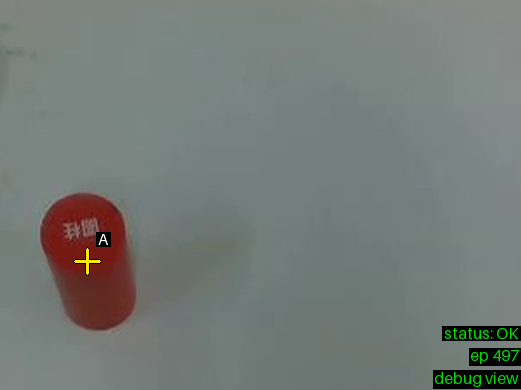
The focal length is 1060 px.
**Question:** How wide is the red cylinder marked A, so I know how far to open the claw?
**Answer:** ~26 mm.

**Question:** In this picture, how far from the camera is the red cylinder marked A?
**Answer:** ~357 mm.

